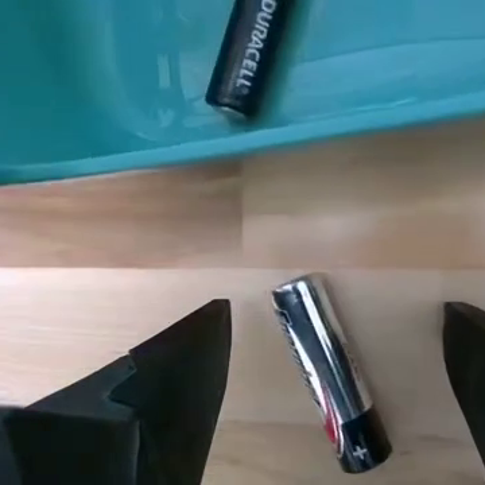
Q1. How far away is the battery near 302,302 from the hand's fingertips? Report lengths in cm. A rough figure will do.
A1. The fingertips are 1cm from the battery near 302,302.

